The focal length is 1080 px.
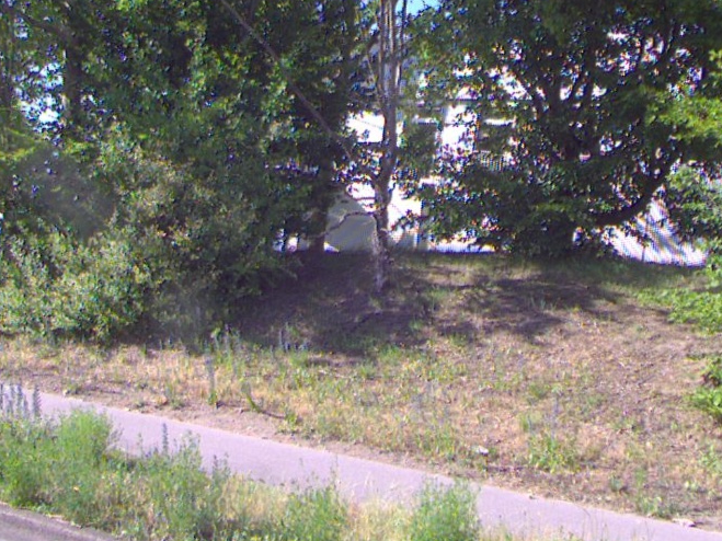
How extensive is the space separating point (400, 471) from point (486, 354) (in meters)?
3.35

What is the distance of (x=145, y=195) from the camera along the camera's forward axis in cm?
1397

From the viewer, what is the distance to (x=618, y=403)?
1115 cm

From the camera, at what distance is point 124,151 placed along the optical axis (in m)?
14.6

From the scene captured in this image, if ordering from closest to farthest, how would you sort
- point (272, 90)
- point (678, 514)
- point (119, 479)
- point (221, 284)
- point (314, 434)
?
1. point (119, 479)
2. point (678, 514)
3. point (314, 434)
4. point (221, 284)
5. point (272, 90)

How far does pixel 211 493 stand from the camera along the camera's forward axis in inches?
289

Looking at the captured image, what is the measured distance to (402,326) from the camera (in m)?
13.5

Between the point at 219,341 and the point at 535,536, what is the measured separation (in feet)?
23.5

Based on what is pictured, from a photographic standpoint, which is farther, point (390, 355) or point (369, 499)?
point (390, 355)

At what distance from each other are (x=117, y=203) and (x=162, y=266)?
150 centimetres

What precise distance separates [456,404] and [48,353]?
522 cm

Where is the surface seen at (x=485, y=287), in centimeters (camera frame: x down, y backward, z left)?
(23, -1457, -165)

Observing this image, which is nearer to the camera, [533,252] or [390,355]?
[390,355]

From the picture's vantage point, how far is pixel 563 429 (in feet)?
35.1

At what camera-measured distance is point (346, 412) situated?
11.2m

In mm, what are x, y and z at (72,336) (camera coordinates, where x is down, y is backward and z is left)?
(830, -13943, 3775)

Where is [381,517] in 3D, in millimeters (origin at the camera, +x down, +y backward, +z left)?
(1582, -7134, -131)

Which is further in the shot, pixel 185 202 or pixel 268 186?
pixel 268 186

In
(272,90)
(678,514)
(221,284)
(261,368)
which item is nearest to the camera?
(678,514)

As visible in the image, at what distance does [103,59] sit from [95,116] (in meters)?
0.93

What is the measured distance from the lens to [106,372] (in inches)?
496

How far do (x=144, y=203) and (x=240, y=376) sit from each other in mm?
3095

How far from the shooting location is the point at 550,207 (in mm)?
14692
